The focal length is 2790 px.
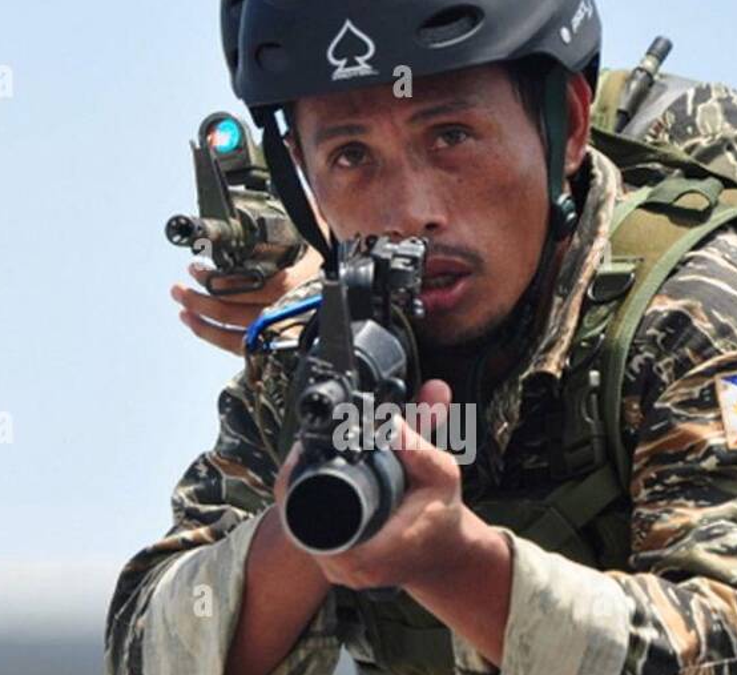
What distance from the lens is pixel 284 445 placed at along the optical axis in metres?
3.50

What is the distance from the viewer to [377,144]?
3.25 meters

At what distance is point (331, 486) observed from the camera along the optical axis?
8.50 feet

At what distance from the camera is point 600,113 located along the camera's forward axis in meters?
4.09

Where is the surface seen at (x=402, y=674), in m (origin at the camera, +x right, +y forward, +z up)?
(0.04, 3.38, -0.41)

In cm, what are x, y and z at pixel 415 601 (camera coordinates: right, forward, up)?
(6, 326, -31)

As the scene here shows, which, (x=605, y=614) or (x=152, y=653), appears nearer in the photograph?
(x=605, y=614)

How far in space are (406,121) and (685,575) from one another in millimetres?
665

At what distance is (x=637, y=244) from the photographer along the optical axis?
10.9 ft

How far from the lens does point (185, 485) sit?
141 inches

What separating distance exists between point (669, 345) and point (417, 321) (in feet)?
0.95

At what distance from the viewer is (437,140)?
10.7 feet

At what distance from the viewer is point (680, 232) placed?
3328 millimetres

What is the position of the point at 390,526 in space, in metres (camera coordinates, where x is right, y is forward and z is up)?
(0.02, 2.66, -0.18)

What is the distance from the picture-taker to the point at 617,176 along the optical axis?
3.56 metres

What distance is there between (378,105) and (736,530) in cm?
68

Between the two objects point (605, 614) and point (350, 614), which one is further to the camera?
point (350, 614)

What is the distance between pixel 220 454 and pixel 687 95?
1064 mm

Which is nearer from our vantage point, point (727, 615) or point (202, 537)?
point (727, 615)

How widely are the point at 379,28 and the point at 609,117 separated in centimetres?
95

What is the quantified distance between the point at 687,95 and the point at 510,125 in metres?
0.98
